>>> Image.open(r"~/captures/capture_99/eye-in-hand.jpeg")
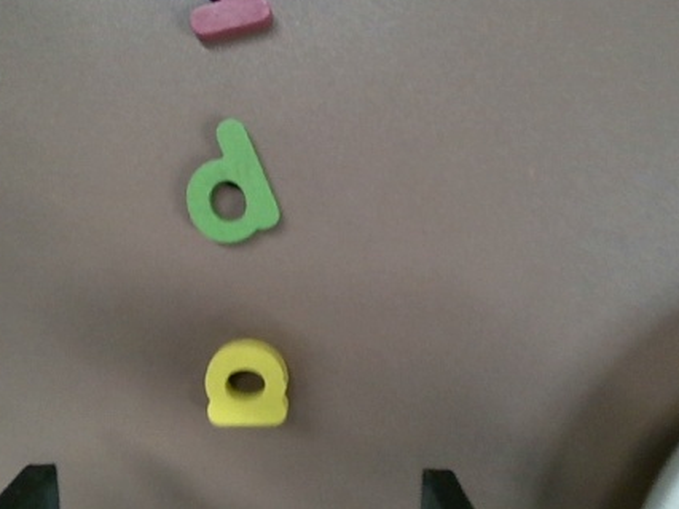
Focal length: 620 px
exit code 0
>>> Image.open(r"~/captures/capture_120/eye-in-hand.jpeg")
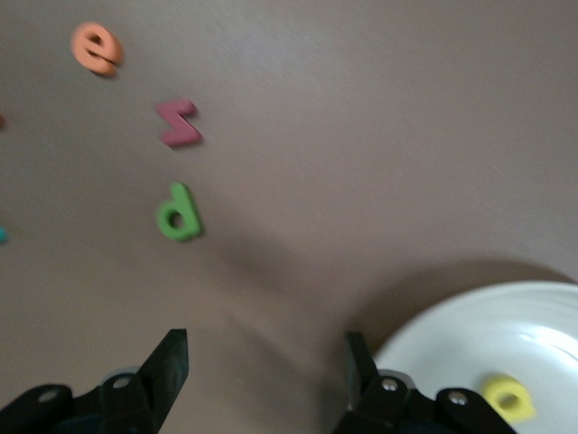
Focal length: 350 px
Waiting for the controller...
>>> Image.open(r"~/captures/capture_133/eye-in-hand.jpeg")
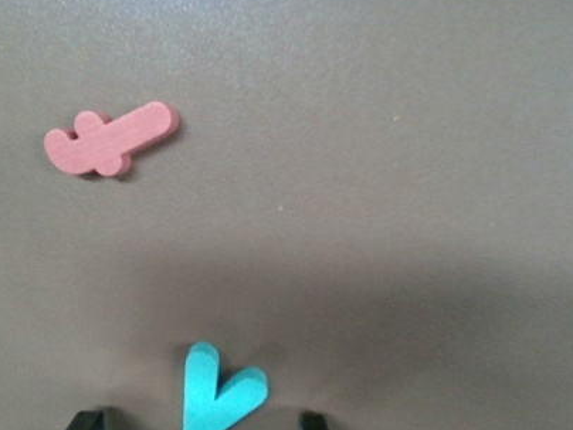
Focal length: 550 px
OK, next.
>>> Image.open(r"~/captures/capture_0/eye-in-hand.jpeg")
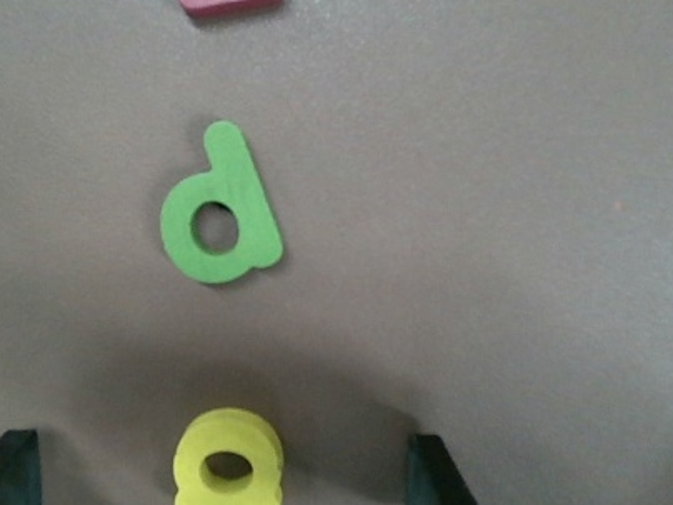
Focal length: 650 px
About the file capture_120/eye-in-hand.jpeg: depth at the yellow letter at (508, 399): 20.5 centimetres
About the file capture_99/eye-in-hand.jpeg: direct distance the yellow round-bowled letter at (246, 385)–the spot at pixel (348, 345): 3.4 centimetres
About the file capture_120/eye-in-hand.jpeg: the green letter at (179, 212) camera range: 21.3 centimetres
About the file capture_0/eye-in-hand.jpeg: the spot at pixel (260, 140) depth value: 14.2 centimetres
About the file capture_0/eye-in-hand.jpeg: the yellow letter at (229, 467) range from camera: 15.2 centimetres
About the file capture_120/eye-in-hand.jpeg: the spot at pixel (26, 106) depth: 22.2 centimetres
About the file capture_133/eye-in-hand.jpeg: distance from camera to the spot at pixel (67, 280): 14.8 centimetres
